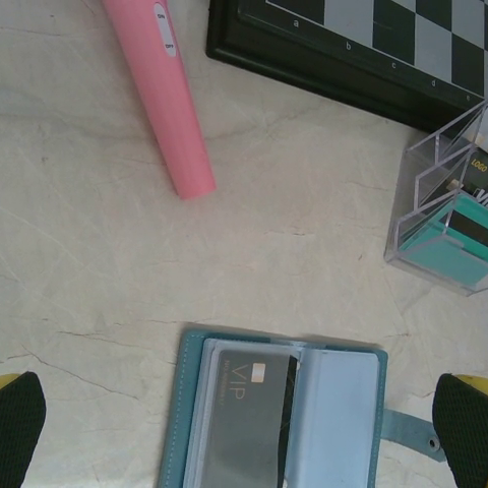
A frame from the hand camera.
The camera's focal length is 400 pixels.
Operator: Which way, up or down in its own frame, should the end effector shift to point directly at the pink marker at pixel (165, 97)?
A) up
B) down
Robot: A) up
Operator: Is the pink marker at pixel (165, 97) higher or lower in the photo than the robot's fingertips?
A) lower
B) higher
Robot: B) higher
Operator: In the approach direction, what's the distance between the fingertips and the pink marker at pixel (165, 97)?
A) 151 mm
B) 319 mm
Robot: A) 151 mm
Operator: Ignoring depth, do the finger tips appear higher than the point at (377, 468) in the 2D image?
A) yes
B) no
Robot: A) yes
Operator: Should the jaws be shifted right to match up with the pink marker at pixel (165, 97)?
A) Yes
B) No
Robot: B) No
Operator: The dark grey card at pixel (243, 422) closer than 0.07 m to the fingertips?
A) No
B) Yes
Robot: A) No
